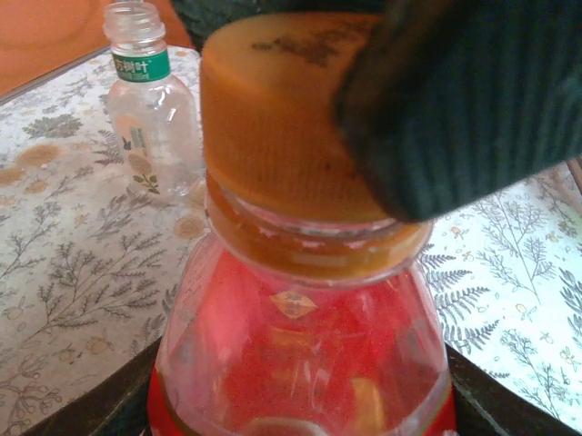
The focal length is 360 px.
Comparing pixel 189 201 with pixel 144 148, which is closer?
pixel 144 148

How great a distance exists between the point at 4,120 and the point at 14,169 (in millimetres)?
112

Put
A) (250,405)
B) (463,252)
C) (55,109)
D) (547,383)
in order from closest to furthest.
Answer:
(250,405)
(547,383)
(463,252)
(55,109)

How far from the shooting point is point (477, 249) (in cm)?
32.4

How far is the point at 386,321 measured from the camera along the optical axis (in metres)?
0.065

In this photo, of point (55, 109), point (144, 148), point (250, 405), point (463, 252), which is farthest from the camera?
point (55, 109)

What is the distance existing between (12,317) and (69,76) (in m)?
0.408

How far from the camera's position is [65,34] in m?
0.563

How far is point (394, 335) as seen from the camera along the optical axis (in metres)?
0.065

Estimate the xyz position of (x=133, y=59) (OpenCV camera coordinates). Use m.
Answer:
(-0.114, -0.114, 0.254)

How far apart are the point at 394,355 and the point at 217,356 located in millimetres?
32

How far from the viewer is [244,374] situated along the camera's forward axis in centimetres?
6.2

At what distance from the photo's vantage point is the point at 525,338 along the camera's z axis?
10.30 inches

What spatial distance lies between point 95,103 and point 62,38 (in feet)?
0.644

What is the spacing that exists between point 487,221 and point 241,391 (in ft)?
1.173

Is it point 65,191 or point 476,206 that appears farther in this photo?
point 476,206

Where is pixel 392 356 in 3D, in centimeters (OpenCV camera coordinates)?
(1.8, 2.5, 6.3)

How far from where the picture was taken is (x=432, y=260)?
1.018ft

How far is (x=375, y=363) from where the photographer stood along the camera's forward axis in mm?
62

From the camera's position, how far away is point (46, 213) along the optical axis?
1.042ft

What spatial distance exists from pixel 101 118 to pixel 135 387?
1.505 ft

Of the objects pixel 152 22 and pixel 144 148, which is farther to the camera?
pixel 144 148

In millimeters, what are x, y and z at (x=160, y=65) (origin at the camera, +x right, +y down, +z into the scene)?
(-99, -114, 265)
